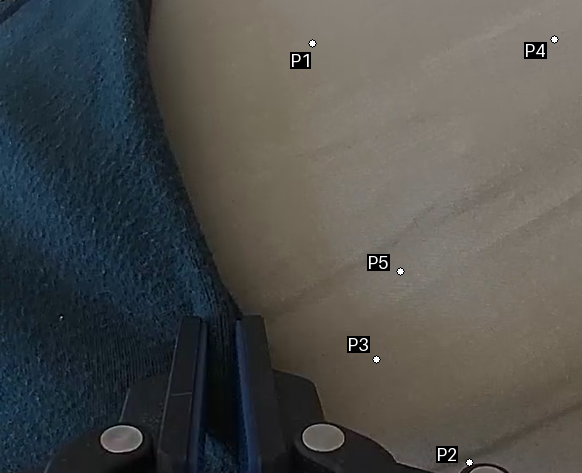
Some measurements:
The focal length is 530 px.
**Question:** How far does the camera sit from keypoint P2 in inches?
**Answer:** 4.1 inches

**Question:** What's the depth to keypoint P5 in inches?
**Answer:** 5.0 inches

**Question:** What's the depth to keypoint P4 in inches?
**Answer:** 5.6 inches

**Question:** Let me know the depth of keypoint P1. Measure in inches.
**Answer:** 6.7 inches

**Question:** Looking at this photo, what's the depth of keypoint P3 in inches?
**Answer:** 4.7 inches

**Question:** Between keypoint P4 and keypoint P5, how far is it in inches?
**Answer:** 3.5 inches

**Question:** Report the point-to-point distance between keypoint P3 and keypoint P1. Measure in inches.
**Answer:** 4.2 inches

